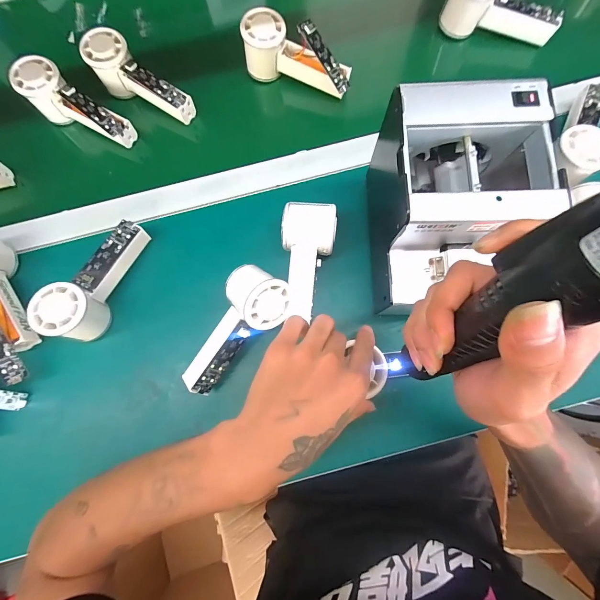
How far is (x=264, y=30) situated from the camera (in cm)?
39.1

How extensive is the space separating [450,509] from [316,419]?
0.358 m

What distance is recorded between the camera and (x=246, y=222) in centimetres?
41.6

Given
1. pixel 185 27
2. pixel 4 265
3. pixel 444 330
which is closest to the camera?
pixel 444 330

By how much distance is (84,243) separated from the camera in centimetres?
42.6

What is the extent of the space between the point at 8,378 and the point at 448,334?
17.32 inches

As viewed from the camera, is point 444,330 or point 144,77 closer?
point 444,330

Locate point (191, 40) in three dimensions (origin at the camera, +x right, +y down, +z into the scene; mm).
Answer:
(-235, -559, 661)

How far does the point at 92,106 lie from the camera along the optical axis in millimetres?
399

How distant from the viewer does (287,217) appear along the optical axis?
337mm

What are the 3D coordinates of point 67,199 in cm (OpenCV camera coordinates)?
(-38.9, -16.8, 51.4)

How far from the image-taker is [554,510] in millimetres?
255

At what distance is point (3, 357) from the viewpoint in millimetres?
335

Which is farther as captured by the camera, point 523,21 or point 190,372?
point 523,21

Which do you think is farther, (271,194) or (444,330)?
(271,194)

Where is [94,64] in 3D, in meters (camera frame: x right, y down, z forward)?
(-0.268, -0.307, 0.400)

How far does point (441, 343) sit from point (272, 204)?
0.303 meters

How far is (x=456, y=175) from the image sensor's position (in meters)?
0.276

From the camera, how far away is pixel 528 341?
12.1 centimetres

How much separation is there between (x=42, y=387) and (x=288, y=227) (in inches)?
13.50

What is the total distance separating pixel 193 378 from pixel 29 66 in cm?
45.1

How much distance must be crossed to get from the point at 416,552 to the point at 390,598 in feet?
0.173

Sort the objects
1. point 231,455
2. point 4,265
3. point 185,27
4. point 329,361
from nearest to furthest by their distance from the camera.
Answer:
1. point 231,455
2. point 329,361
3. point 4,265
4. point 185,27
